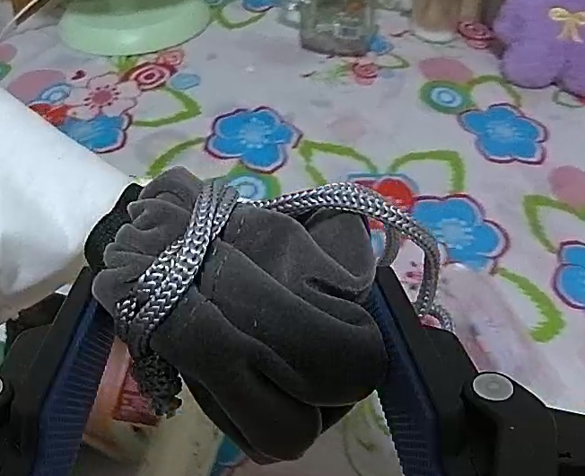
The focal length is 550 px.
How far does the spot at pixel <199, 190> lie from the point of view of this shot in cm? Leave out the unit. 11
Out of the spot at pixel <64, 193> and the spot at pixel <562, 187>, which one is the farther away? spot at pixel <562, 187>
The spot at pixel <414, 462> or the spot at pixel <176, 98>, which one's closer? spot at pixel <414, 462>
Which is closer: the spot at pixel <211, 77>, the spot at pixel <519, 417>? spot at pixel <519, 417>
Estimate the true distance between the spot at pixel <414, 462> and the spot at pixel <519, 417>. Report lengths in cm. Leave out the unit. 2
